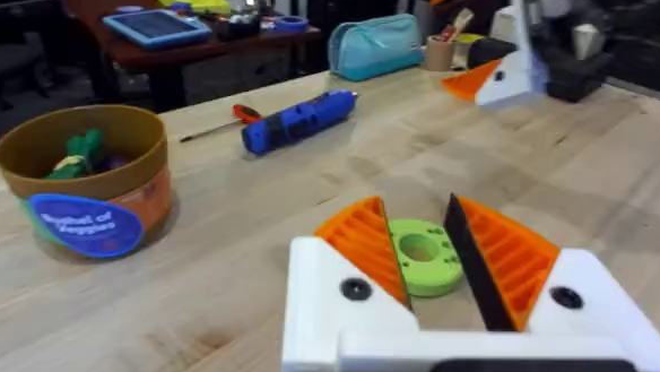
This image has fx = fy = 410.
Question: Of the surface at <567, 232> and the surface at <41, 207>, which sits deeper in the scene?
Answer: the surface at <567, 232>

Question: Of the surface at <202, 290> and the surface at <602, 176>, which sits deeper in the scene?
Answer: the surface at <602, 176>

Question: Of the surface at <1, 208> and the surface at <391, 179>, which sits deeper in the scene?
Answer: the surface at <391, 179>

